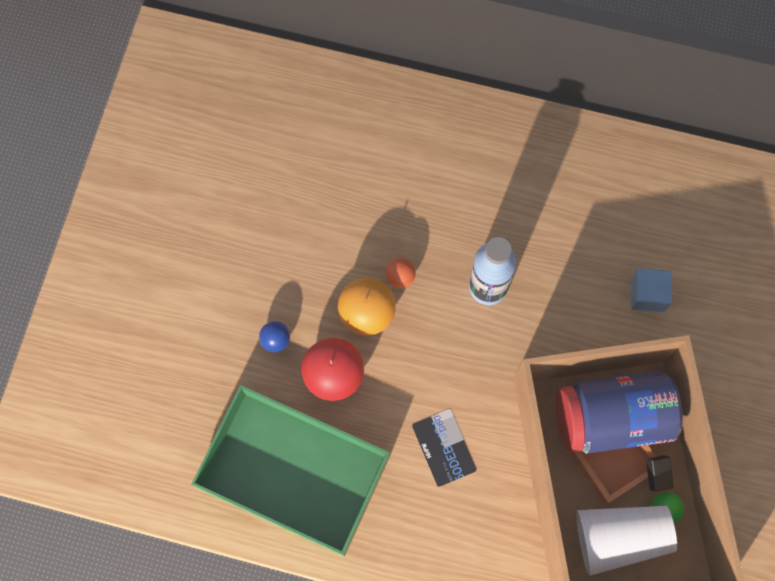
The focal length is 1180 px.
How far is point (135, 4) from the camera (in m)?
2.645
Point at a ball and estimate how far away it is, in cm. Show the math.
Position in the image: (274, 336)
Edges: (263, 325), (285, 347)
Apparent span = sqrt((285 - 263)^2 + (347 - 325)^2) = 31 px
True span: about 3.8 cm
Distance from the camera = focal length * true span / apparent span = 1180 * 3.8 / 31 = 144.6 cm
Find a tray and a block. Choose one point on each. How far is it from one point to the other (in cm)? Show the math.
Tray: pixel (291, 470), depth: about 147.2 cm
Block: pixel (651, 290), depth: about 149.1 cm
Gap in the image plane: about 50.8 cm
Depth gap = 149.1 - 147.2 = 1.9 cm
Distance = sqrt(gap in the image plane^2 + depth gap^2) = sqrt(50.8^2 + 1.9^2) = 50.8 cm
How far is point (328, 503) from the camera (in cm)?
146.1
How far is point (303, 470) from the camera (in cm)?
147.2
